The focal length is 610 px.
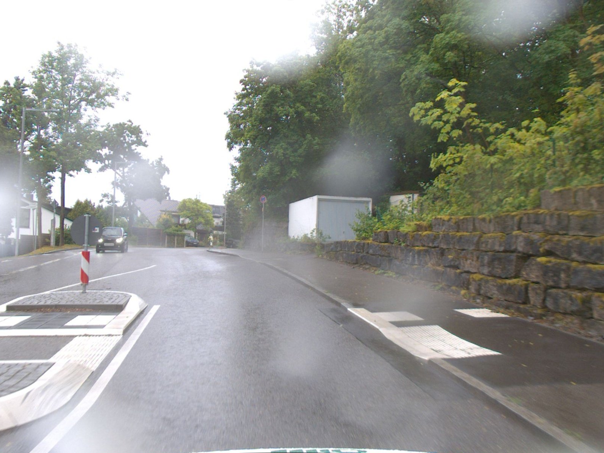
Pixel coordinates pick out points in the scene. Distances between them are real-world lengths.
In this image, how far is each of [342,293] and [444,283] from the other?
2.51 m

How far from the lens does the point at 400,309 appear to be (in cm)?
998

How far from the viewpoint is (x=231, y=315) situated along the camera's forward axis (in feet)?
32.5

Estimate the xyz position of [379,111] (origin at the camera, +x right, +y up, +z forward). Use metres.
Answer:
(3.38, 4.78, 26.58)

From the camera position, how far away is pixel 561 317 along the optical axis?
8.70 metres

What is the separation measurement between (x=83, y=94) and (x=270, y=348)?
42675 millimetres

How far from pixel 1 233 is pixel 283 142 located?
31.1 metres

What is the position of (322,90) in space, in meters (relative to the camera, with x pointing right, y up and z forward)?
(1.28, 7.86, 37.04)

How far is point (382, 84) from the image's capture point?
76.8 feet

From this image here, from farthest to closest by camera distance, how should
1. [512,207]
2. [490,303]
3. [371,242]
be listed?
[371,242] > [512,207] > [490,303]

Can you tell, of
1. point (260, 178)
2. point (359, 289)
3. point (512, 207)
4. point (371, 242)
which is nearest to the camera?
point (512, 207)

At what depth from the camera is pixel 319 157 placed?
120 feet

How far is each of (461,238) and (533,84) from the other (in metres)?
10.8

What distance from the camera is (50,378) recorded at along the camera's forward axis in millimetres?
5111

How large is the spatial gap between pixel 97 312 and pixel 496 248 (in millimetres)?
6957

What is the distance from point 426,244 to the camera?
48.1 ft

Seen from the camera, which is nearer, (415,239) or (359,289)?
(359,289)

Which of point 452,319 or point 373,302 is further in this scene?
point 373,302

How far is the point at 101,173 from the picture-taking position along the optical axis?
11.6m

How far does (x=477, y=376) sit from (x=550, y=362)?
92cm

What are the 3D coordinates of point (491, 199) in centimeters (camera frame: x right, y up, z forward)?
(390, 52, 1263)

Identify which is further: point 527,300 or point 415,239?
point 415,239

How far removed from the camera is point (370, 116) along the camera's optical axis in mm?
28505
